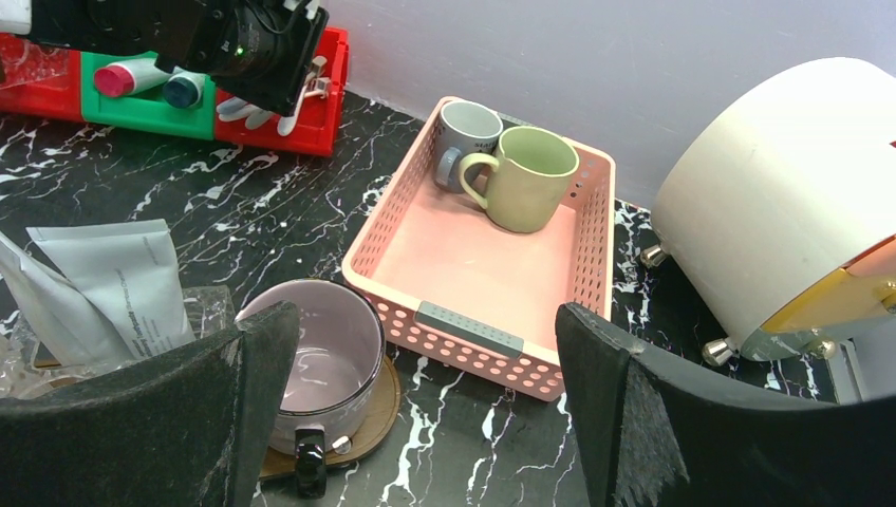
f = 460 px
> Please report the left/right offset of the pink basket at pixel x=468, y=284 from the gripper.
3.0 cm to the right
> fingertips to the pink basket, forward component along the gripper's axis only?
19.1 cm
